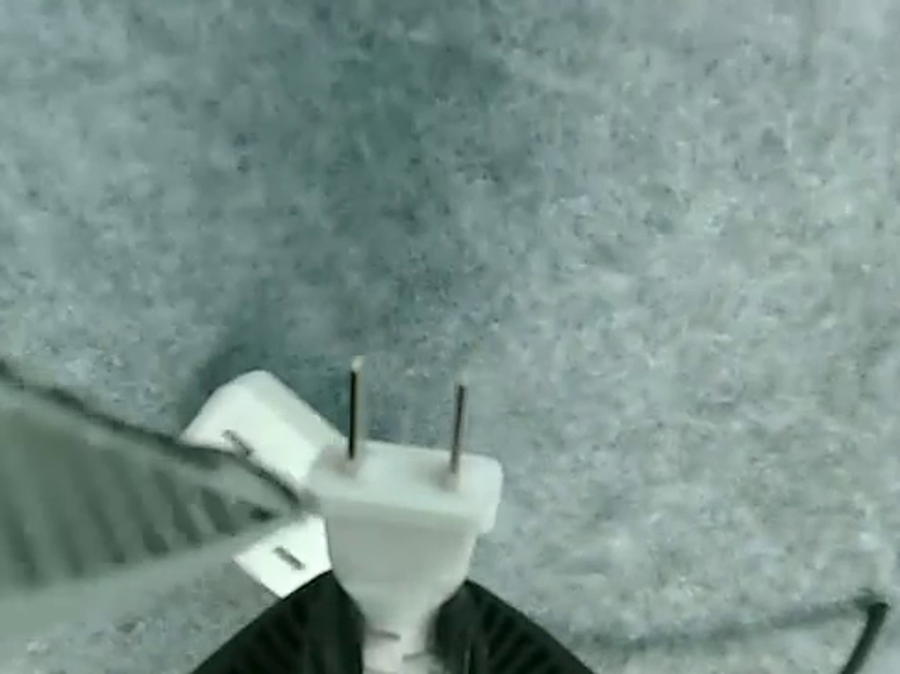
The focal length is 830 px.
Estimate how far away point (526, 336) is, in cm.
17.9
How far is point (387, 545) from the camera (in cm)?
10.5
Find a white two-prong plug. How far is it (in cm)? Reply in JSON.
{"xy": [408, 510], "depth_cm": 10.1}
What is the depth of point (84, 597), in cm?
6.0
